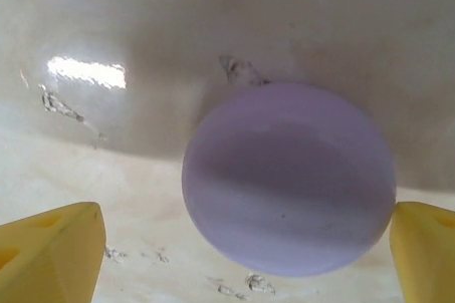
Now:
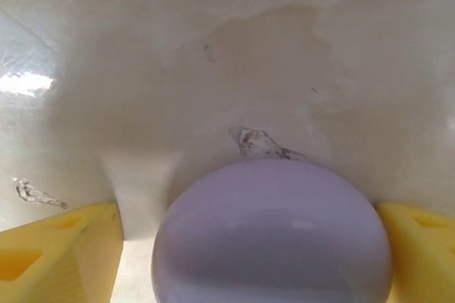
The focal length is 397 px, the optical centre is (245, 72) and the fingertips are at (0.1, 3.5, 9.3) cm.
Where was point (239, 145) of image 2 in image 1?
[227, 74]
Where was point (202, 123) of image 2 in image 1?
[197, 51]
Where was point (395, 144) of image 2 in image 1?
[363, 83]
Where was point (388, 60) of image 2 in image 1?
[357, 3]
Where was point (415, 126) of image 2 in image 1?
[381, 68]
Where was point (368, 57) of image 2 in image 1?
out of view
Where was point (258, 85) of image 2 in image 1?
[245, 19]
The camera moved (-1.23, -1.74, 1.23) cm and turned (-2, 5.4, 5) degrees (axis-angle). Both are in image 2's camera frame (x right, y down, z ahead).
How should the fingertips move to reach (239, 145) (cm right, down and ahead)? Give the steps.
Match in image 1: (227, 74)
Lens distortion: small
With the camera's turn undone = (227, 74) rotated by (2, -5.4, -5) degrees = (189, 63)
Shift in y = 63 - 145 = -82 px
Pixels from centre = 63 - 72 = -9 px
Depth = (focal length * move down - pixels from centre * move ahead) / shift = (397 * (-1.74) - (-9) * 1.23) / (-82) = (-690.78 - (-11.07)) / (-82) = -679.71 / (-82) = 8.3 cm
Right of the camera = (x - centre x) * depth / focal length = (239 - 245) * 8.3 / 397 = -0.1 cm
Down from the camera = (y - centre y) * depth / focal length = (145 - 72) * 8.3 / 397 = 1.5 cm
Offset = (right, down, depth) - fingertips = (-0.1, 1.5, 8.3) - (0.1, 3.5, 9.3) = (-0.2, -2.0, -1.0) cm
Between the fingers? no
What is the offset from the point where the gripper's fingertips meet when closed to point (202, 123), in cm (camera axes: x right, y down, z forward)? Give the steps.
Match in image 1: (197, 51)
Lens distortion: small
With the camera's turn undone = (197, 51) rotated by (2, -5.4, -5) degrees = (156, 43)
Shift in y = 43 - 123 = -80 px
Pixels from centre = 43 - 72 = -29 px
Depth = (focal length * move down - pixels from centre * move ahead) / shift = (397 * (-1.74) - (-29) * 1.23) / (-80) = (-690.78 - (-35.67)) / (-80) = -655.11 / (-80) = 8.2 cm
Right of the camera = (x - centre x) * depth / focal length = (202 - 245) * 8.2 / 397 = -0.9 cm
Down from the camera = (y - centre y) * depth / focal length = (123 - 72) * 8.2 / 397 = 1.1 cm
Offset = (right, down, depth) - fingertips = (-0.9, 1.1, 8.2) - (0.1, 3.5, 9.3) = (-1.0, -2.4, -1.1) cm
Between the fingers? no
